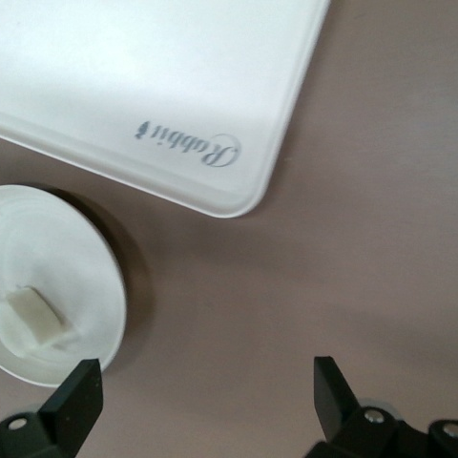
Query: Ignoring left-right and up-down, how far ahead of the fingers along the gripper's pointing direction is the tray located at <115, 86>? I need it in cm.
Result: 15.7 centimeters
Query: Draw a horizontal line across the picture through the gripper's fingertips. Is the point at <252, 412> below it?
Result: yes
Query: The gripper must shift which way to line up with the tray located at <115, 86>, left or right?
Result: left
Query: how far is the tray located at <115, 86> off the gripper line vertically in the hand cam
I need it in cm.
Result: up by 16.1 centimeters
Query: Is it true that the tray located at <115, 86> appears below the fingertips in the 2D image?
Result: no
